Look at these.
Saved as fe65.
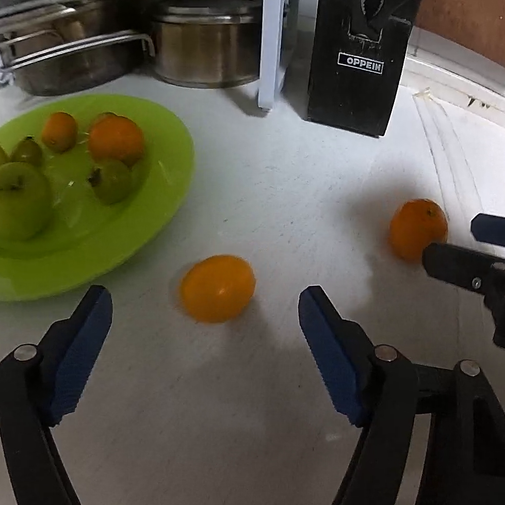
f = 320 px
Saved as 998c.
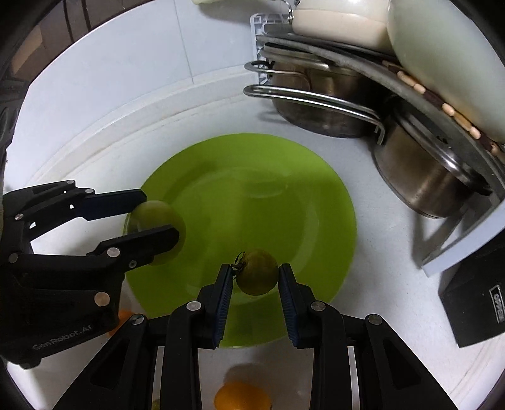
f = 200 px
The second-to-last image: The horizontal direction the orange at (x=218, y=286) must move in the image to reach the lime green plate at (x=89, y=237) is left.
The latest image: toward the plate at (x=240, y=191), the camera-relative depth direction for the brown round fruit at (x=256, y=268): farther
